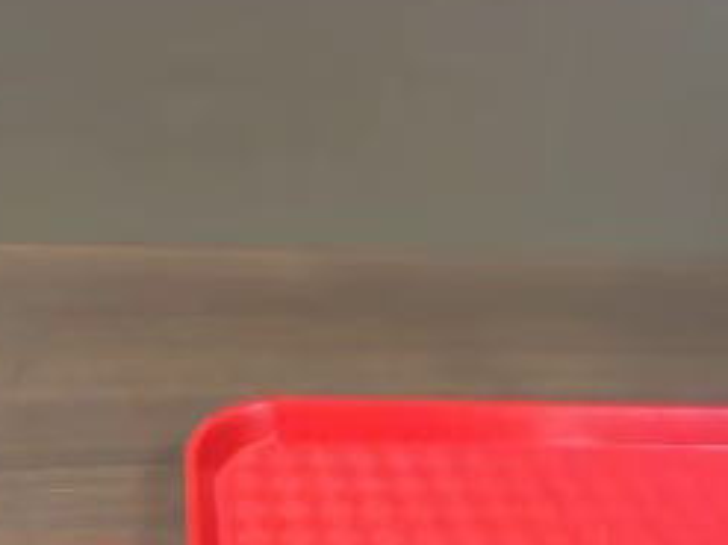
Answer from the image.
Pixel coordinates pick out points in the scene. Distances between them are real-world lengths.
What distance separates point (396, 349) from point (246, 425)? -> ~12.7 centimetres.
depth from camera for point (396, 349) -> ~52.3 centimetres.
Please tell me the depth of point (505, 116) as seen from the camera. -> ~63.4 centimetres.
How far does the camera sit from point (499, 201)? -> ~65.8 centimetres.
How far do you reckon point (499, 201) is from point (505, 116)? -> ~5.8 centimetres.
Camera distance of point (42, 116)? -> ~56.3 centimetres.
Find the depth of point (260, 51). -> ~58.0 centimetres.
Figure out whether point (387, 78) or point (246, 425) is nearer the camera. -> Point (246, 425).
